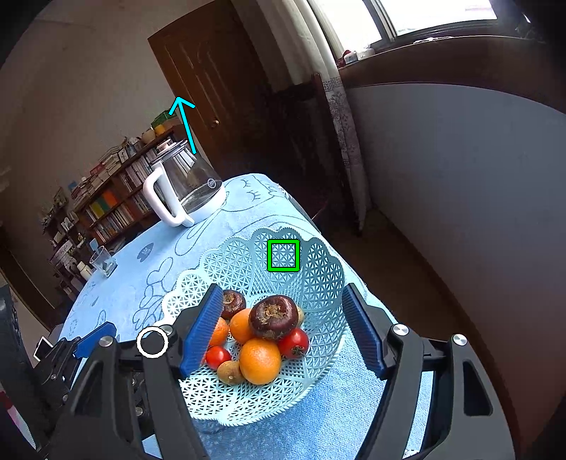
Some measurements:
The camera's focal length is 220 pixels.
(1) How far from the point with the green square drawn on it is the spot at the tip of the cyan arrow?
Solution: 193.9 cm
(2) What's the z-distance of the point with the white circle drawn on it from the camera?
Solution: 6.3 cm
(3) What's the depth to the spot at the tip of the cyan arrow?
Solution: 148.8 cm
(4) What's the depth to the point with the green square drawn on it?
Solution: 25.0 cm
